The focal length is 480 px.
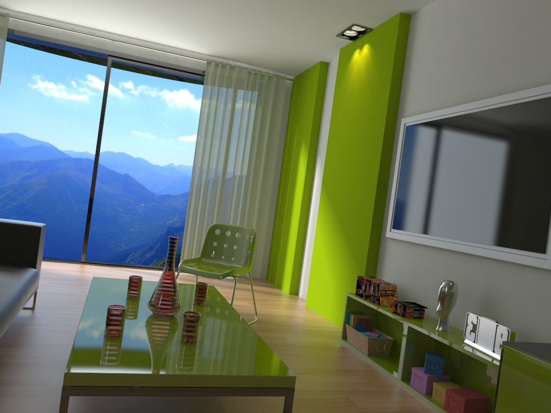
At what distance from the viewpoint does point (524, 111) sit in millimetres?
2569

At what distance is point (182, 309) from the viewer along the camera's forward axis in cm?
258

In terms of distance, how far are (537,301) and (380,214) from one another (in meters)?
1.59

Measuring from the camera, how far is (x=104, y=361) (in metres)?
1.68

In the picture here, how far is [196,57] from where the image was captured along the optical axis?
5.65 meters

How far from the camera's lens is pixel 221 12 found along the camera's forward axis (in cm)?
431

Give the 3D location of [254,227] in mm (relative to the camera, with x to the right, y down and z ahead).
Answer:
(-259, 259, 5958)

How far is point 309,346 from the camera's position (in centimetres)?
343

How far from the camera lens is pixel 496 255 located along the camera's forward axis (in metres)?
2.63

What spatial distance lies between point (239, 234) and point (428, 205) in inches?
120

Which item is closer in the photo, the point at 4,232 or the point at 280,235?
the point at 4,232

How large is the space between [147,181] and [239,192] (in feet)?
20.9

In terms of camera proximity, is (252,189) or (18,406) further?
(252,189)

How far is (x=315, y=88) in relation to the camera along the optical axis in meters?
5.39

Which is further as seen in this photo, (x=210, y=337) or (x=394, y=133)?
(x=394, y=133)

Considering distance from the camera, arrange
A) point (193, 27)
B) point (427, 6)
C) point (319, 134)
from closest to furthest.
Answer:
point (427, 6), point (193, 27), point (319, 134)

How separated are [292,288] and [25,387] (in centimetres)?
346

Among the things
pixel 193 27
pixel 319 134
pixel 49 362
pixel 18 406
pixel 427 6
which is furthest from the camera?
pixel 319 134

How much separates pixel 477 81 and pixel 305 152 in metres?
2.60

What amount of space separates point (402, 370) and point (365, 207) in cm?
145

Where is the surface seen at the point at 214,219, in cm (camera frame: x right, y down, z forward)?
(-75, 15, 582)

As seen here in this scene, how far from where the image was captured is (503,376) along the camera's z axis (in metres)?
1.76

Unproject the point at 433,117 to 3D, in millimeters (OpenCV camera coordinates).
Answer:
(1109, -623, 3338)
